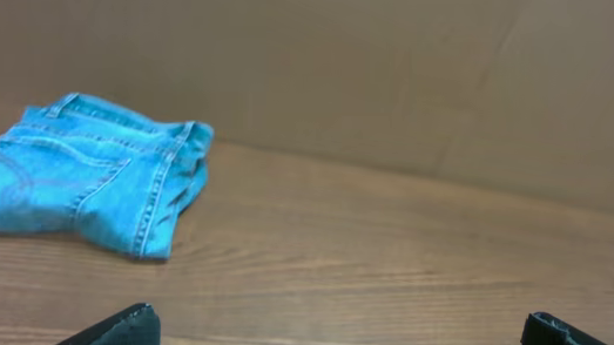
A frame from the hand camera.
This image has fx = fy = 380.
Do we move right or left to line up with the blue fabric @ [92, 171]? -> left
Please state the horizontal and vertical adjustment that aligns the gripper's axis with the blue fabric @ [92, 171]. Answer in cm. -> 28.0 cm to the left, 9.5 cm down
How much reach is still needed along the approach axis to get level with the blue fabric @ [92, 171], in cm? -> ~31.6 cm
